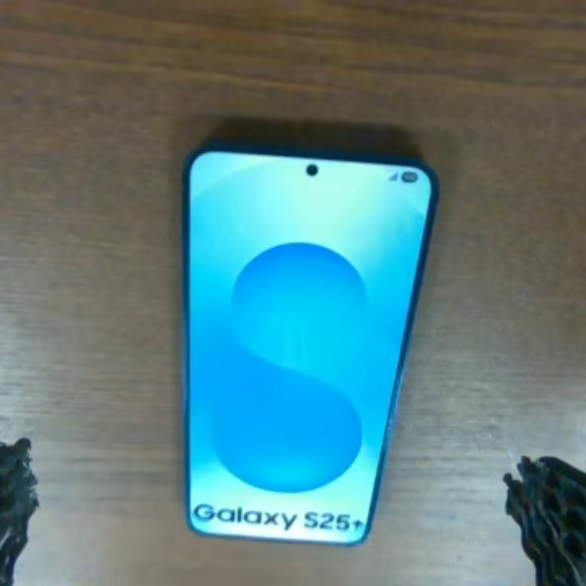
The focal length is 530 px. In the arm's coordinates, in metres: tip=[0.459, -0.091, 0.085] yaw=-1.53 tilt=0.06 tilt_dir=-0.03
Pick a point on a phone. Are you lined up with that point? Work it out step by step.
Phone: at (306, 233)
Spot straight below the gripper: (280, 296)
Error right in the image: about 0.008 m
Error up in the image: about 0.022 m
Image right, in the arm's axes = (cos(yaw), sin(yaw)) = (cos(-1.53), sin(-1.53)) = (0.041, -0.999)
Image up, in the arm's axes = (-sin(yaw), cos(yaw)) = (0.999, 0.041)
Move = error right * image right + error up * image up = 0.008 * (0.041, -0.999) + 0.022 * (0.999, 0.041) = (0.022, -0.007) m
New position = tip + move = (0.459, -0.091) + (0.022, -0.007) = (0.481, -0.098) m
Length of the move = sqrt(0.022^2 + (-0.007)^2) = 0.023 m
Lined up (within 0.02 m)? 0.023 >= 0.02, so no
